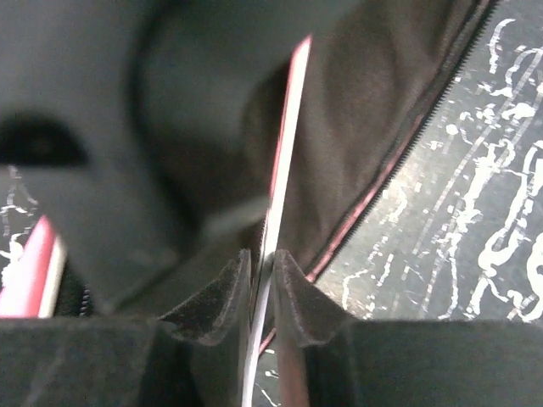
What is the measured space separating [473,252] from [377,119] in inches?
4.84

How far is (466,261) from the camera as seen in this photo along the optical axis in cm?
27.1

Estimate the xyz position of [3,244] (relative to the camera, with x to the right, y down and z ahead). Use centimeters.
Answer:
(-17.5, 2.7, 23.5)

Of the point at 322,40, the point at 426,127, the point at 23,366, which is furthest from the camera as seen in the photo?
the point at 426,127

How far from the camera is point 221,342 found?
6.0 centimetres

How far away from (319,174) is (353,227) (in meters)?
0.046

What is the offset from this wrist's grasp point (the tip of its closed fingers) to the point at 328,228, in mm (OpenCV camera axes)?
(43, -4, 106)

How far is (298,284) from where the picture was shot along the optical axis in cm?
10.3

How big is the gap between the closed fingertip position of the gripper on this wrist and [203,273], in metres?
0.113

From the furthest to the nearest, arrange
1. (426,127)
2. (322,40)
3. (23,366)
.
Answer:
(426,127)
(322,40)
(23,366)

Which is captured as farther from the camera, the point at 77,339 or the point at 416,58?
the point at 416,58

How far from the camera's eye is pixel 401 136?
0.254 meters

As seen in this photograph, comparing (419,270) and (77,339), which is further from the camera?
(419,270)

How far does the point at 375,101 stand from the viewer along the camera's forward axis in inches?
9.69

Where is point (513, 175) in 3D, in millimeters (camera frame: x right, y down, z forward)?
(178, -20, 269)

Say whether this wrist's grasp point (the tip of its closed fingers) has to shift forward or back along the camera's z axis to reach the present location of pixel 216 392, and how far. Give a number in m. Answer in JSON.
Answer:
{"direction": "back", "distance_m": 0.090}

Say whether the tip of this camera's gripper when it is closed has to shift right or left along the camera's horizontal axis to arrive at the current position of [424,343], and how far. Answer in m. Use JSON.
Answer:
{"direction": "right", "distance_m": 0.017}

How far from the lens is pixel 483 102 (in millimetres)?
262

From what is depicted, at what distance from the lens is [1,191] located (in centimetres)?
23.2

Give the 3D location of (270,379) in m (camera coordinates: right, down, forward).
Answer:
(-0.001, 0.127, 0.263)

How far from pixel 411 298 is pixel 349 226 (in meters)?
0.073

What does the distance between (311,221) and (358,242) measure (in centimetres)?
3.9

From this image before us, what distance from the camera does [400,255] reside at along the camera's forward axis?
26.5 centimetres

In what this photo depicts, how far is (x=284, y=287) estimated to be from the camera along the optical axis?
0.101 metres

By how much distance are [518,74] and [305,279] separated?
0.842ft

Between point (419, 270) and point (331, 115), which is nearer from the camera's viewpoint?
point (331, 115)

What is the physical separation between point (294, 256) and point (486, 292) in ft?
0.494
